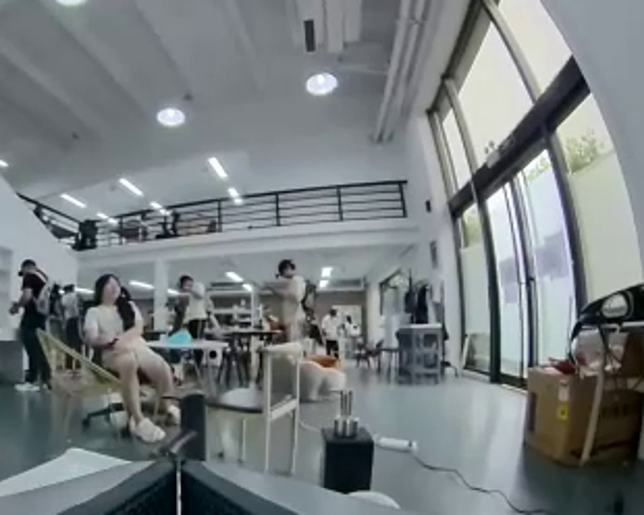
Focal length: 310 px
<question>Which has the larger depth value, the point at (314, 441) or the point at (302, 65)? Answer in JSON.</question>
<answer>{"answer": "point at (302, 65)"}</answer>
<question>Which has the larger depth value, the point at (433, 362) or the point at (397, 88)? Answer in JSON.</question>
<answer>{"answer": "point at (397, 88)"}</answer>
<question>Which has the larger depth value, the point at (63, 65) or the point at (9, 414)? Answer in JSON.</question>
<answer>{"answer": "point at (63, 65)"}</answer>
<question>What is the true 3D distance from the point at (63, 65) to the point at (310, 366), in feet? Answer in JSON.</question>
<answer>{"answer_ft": 21.5}</answer>
